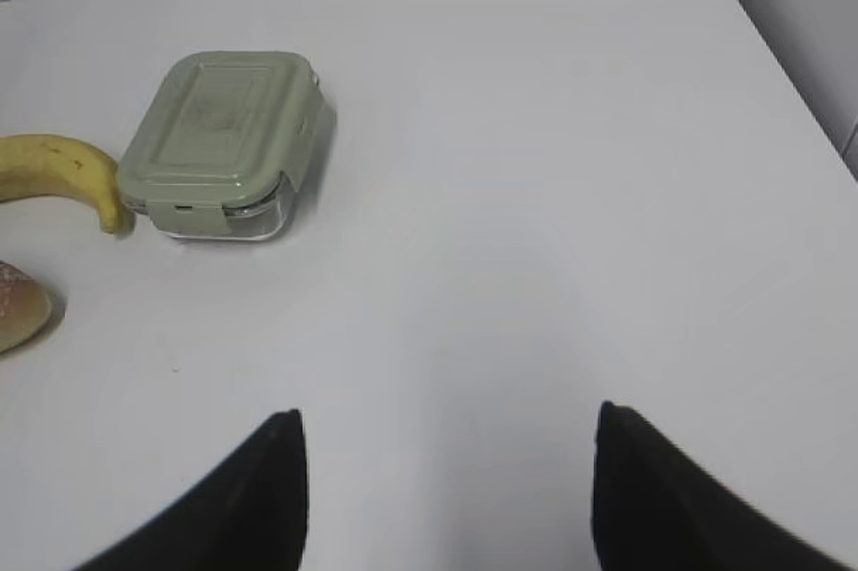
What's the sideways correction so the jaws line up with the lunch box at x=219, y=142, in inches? 5 to the left
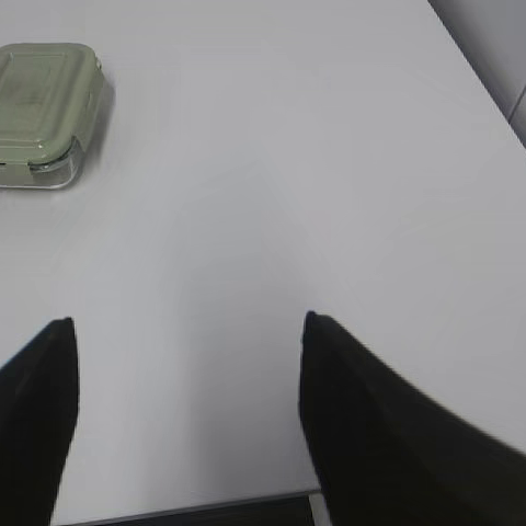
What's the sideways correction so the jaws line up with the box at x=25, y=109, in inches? 5 to the left
